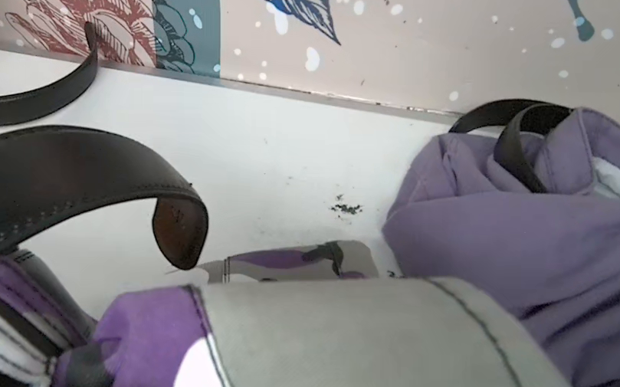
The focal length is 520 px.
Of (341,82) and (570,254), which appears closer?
(570,254)

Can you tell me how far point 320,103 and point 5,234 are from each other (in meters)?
0.517

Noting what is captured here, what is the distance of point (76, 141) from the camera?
0.146m

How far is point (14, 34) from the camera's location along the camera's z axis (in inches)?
25.77

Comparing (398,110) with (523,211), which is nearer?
(523,211)

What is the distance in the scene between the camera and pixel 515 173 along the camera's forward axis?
493 millimetres

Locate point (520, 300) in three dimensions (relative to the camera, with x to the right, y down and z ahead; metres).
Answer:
(0.136, 0.067, 0.386)

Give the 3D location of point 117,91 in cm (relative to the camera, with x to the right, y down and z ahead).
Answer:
(-23.3, -11.5, 59.0)

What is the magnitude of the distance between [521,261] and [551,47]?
0.283m

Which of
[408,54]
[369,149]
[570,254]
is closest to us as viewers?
[570,254]

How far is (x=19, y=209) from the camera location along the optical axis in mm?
126

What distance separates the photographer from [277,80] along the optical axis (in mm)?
656

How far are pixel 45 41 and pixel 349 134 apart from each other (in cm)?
43.1

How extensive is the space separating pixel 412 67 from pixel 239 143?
0.215 meters

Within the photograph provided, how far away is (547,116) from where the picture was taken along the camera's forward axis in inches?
21.68

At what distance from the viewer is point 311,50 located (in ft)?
2.049

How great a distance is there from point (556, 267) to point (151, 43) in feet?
1.637

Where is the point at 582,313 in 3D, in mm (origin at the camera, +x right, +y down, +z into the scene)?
(170, 73, 383)

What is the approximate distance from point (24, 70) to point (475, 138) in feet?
1.741

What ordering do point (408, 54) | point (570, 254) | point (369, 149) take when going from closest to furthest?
1. point (570, 254)
2. point (369, 149)
3. point (408, 54)

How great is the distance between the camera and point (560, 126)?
53.5cm

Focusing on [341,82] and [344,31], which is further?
[341,82]

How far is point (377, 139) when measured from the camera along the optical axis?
586 millimetres
